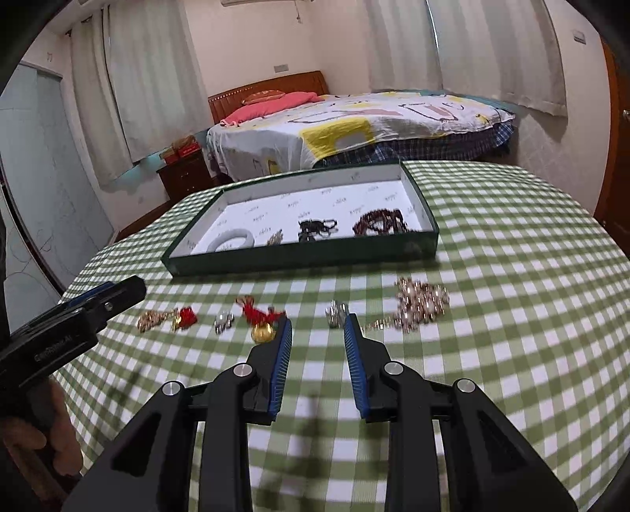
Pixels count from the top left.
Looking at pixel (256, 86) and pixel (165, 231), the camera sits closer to pixel (165, 231).
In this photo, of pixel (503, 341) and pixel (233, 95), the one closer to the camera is pixel (503, 341).
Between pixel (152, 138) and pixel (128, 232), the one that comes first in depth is pixel (152, 138).
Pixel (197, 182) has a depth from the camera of 1.97 meters.
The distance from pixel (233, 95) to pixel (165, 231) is 2.33 meters.
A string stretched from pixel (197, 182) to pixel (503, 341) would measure 2.37 meters.
